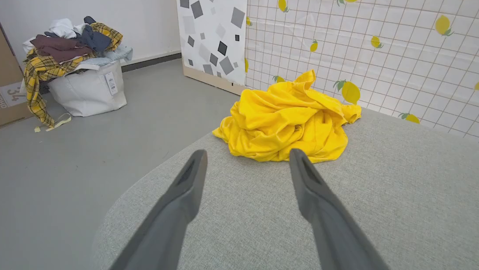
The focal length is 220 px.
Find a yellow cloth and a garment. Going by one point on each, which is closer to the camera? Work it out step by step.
Yellow cloth: at (284, 118), depth ~ 28.8 cm
Garment: at (59, 48), depth ~ 89.1 cm
Depths: 28.8 < 89.1
Answer: yellow cloth
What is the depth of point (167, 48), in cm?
181.7
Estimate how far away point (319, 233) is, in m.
0.078
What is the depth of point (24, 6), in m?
1.058
